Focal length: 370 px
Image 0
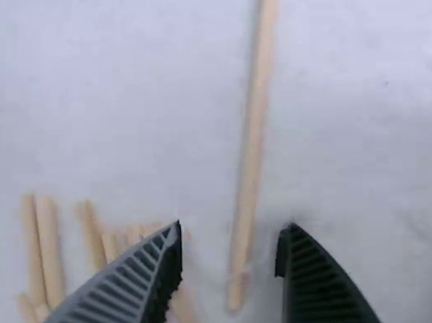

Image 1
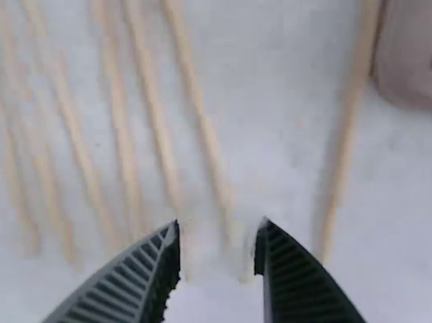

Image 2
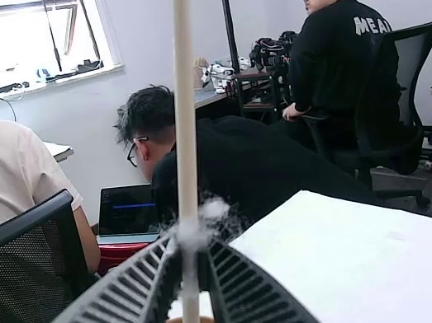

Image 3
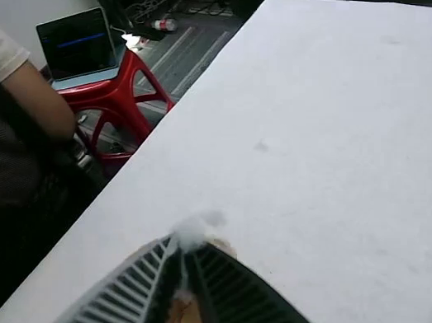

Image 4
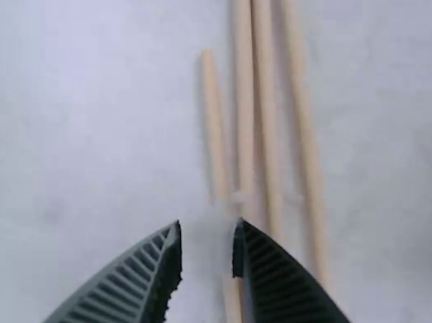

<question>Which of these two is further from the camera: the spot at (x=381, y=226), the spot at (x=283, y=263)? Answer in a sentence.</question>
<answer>The spot at (x=381, y=226) is further away.</answer>
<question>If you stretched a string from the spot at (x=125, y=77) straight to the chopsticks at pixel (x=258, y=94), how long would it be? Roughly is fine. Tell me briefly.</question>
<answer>5 centimetres or so.</answer>
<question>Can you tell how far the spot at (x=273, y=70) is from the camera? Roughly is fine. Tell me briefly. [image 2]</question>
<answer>About 197 centimetres from the camera.</answer>
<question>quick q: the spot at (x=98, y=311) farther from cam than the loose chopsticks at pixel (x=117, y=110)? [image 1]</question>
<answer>Nope.</answer>
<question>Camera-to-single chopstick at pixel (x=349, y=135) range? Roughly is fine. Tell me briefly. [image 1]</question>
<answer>About 14 centimetres.</answer>
